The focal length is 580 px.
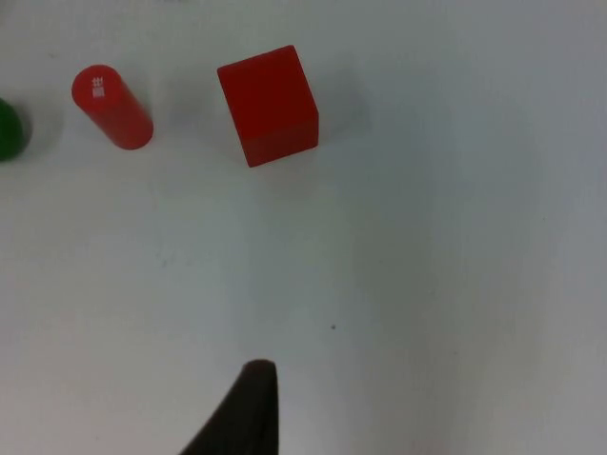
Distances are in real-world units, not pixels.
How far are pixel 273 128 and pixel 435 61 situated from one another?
0.454 feet

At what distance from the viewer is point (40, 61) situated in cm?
40.9

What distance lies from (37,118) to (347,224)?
0.220m

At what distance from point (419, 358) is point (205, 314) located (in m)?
0.133

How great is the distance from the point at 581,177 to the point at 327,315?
0.611ft

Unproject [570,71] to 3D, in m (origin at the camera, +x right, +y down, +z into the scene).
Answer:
(0.180, -0.105, 0.398)

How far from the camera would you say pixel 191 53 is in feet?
1.339

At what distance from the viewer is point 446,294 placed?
0.357 meters

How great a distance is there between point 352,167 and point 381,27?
0.106 metres

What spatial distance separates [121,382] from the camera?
34.6 centimetres

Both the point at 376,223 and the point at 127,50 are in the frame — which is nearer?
the point at 376,223

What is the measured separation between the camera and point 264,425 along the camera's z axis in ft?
0.279

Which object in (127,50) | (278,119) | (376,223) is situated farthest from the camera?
(127,50)

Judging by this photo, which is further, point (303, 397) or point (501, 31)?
point (501, 31)

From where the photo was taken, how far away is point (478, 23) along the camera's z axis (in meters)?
0.410

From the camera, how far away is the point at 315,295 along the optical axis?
1.177 ft

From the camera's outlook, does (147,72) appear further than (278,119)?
Yes

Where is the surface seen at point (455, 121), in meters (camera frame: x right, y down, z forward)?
(0.101, -0.071, 0.390)

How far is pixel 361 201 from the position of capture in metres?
0.375

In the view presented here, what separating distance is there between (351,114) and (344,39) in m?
0.057

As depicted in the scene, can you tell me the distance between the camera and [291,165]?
0.384m

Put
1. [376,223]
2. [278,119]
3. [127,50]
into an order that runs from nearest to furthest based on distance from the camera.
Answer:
[278,119] < [376,223] < [127,50]

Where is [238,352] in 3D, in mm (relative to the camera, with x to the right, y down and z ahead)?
(-39, 76, 350)
